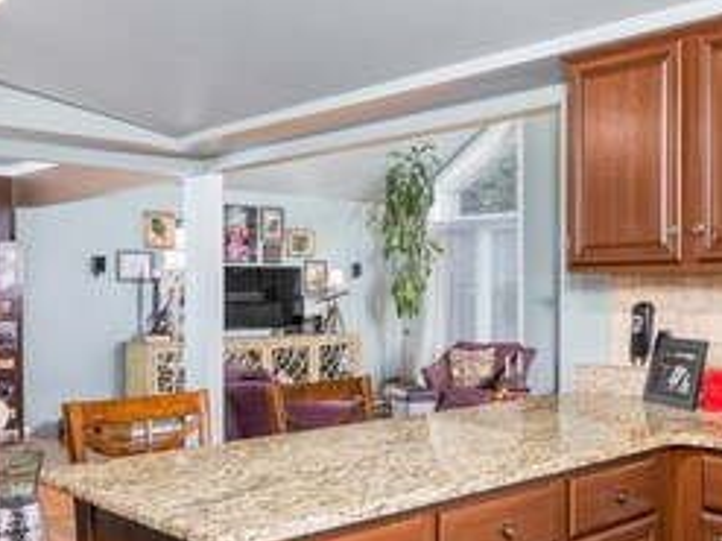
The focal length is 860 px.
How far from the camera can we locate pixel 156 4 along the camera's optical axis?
10.9 feet

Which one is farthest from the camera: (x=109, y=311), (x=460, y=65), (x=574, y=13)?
(x=109, y=311)

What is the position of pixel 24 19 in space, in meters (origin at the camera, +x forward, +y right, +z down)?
(3.63, -1.34, -1.01)

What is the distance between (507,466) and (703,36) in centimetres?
156

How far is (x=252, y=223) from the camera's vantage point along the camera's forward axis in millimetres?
9140

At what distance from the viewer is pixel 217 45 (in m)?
3.69

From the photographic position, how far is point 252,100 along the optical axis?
4.39 metres

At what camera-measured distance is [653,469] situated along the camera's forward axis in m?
2.42

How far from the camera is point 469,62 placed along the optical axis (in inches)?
134

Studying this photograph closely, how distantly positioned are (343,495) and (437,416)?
1.07 metres

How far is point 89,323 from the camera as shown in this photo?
28.1 ft

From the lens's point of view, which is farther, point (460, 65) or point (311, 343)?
point (311, 343)

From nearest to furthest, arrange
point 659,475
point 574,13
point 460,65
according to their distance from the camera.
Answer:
point 659,475
point 574,13
point 460,65

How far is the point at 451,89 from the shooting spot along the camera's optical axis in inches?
144

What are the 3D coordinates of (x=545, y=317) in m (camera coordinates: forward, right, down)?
(7.64, 1.68, 0.42)

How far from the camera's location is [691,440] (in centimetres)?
239

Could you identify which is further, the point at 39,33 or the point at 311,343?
the point at 311,343

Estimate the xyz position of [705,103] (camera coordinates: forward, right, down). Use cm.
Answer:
(265, 110, -53)

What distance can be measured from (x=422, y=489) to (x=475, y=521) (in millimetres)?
211

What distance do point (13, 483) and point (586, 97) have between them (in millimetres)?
3279

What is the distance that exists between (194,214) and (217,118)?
120 cm

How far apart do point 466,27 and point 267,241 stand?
6.25 metres

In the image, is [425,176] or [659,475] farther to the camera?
[425,176]
